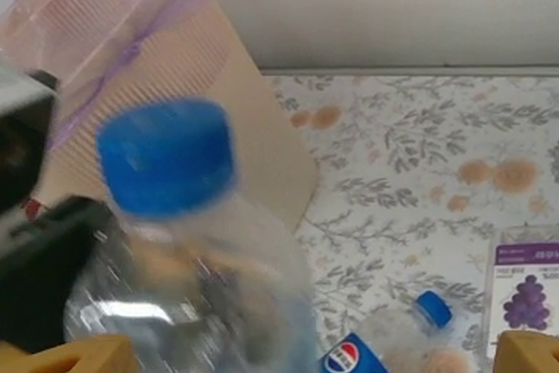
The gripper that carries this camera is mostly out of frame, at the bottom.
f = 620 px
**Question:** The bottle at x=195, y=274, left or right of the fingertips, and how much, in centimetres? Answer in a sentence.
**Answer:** Measured left/right from the fingertips, the bottle at x=195, y=274 sits 3 centimetres left.

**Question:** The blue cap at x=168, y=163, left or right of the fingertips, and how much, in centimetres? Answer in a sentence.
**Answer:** Measured left/right from the fingertips, the blue cap at x=168, y=163 sits 3 centimetres left.

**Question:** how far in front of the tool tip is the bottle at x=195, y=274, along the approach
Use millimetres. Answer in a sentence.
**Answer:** The remaining forward travel before the fingers are even with the bottle at x=195, y=274 is 51 millimetres.

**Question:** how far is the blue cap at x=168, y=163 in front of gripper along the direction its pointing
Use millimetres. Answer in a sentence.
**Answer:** The approach depth from the fingertips to the blue cap at x=168, y=163 is about 57 millimetres.

